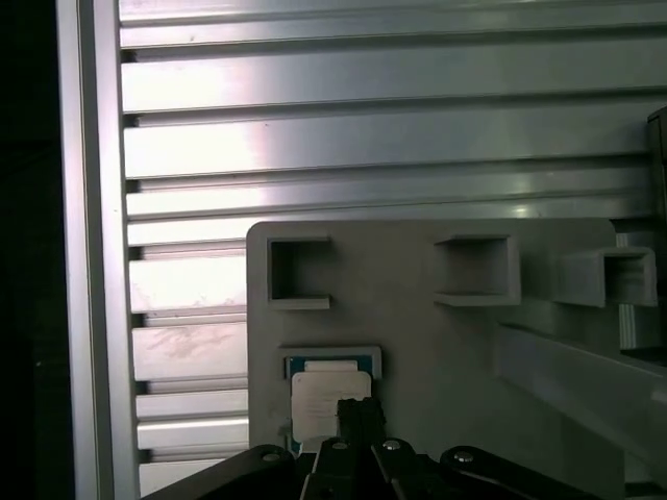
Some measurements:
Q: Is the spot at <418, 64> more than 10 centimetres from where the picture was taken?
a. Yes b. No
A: a. Yes
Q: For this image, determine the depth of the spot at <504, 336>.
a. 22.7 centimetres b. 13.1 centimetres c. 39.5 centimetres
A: a. 22.7 centimetres
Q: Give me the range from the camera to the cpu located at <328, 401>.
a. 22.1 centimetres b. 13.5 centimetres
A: a. 22.1 centimetres
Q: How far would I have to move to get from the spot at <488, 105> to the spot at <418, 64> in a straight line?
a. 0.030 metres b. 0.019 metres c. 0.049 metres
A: c. 0.049 metres
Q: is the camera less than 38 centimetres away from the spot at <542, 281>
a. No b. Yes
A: b. Yes
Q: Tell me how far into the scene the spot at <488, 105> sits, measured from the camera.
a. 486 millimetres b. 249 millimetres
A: b. 249 millimetres
